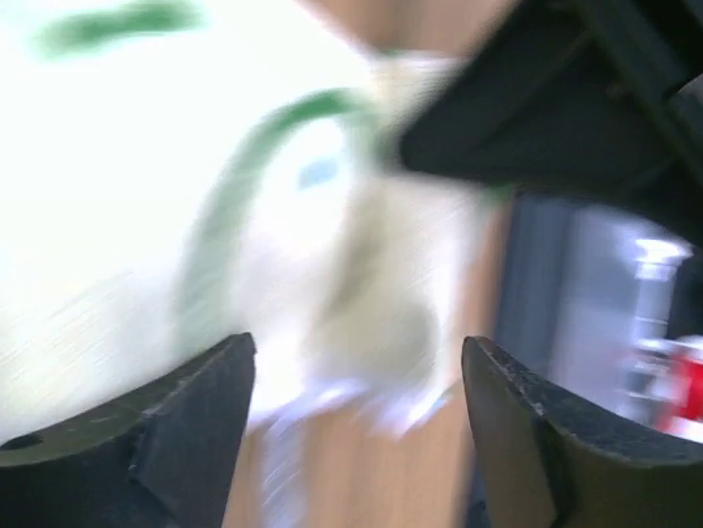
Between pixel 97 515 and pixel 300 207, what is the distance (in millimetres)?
109

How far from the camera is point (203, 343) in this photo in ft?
0.459

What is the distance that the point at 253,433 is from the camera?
6.64 inches

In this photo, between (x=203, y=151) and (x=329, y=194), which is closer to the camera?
(x=203, y=151)

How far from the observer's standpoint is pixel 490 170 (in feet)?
0.529

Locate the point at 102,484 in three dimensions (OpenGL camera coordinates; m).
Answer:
(-0.034, -0.030, -0.070)

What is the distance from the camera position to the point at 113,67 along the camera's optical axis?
11.5 cm

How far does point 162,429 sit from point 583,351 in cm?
43.1

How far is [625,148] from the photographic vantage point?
13.4cm

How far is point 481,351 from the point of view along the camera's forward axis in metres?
0.124

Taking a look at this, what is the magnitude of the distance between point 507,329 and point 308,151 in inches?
7.96

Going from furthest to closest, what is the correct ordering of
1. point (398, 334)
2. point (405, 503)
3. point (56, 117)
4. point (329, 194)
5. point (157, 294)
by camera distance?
point (405, 503)
point (398, 334)
point (329, 194)
point (157, 294)
point (56, 117)

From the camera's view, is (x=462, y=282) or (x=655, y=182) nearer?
(x=655, y=182)

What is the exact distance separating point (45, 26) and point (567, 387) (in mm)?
429

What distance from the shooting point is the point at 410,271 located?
0.731 feet

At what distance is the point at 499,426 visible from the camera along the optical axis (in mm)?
104

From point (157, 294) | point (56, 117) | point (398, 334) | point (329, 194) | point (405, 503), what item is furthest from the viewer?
point (405, 503)

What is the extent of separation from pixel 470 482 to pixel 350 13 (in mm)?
265

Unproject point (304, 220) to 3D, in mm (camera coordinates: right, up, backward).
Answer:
(-15, 14, -165)

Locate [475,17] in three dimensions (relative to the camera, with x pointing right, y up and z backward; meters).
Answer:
(0.057, 0.113, -0.237)

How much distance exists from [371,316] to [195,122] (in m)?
0.105

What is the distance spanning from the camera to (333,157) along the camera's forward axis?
6.75 inches

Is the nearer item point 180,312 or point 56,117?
point 56,117
